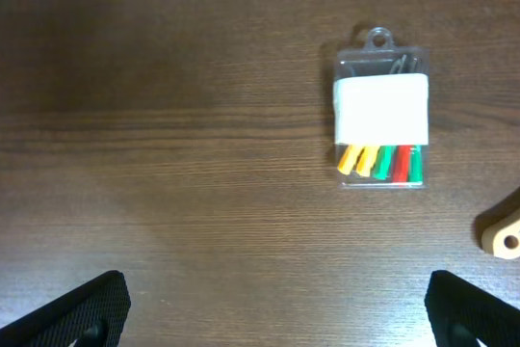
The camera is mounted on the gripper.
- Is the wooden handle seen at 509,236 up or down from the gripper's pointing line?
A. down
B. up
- A.
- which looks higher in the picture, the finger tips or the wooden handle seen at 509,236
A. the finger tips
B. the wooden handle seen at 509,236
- B.
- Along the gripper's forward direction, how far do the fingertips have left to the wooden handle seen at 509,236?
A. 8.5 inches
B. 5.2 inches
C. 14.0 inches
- B.
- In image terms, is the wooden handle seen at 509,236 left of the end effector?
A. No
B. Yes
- A.
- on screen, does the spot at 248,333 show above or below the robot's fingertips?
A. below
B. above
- A.
